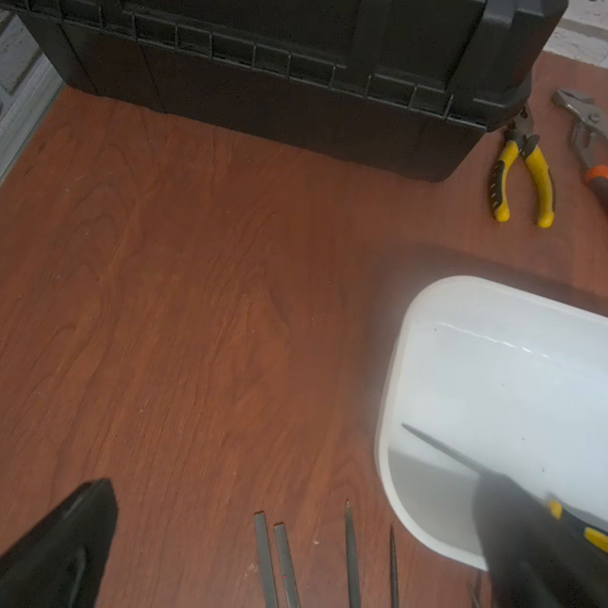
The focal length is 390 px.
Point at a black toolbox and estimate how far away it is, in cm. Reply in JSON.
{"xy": [347, 35], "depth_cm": 26.3}
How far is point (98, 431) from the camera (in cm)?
29.6
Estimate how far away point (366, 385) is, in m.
0.315
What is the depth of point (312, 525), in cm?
28.1
